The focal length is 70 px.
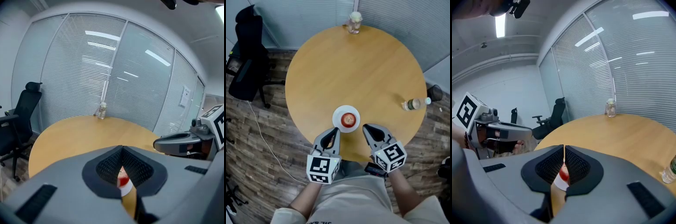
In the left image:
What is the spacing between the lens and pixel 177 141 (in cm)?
8.9

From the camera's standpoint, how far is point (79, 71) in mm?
826

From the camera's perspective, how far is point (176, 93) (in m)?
0.982

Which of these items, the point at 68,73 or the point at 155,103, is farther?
the point at 155,103

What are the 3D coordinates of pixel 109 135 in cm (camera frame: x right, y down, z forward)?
(-1.7, 16.7, 47.6)

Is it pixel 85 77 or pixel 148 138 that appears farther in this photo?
pixel 85 77

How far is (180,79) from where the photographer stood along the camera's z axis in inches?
36.12

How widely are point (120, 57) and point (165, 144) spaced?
1.067m

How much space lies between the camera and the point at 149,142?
0.459 m

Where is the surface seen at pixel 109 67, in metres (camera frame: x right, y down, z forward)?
(-0.040, -0.586, 0.849)

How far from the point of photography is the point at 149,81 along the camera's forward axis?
2.997ft

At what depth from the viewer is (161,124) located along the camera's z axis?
43.97 inches

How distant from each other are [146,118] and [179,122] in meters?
1.020

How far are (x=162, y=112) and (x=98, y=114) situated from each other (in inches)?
42.36

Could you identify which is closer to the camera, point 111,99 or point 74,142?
point 74,142

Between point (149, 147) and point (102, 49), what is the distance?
1.201 meters

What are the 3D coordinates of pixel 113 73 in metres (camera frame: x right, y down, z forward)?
(0.012, -0.512, 0.864)

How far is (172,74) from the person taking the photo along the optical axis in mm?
886

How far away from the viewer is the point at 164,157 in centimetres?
5.5

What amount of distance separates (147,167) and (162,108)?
1.296m

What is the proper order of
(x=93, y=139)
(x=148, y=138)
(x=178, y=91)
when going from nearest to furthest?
(x=93, y=139), (x=148, y=138), (x=178, y=91)

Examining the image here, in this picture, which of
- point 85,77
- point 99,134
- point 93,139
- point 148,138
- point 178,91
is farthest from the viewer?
point 178,91

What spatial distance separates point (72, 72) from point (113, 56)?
0.576 meters
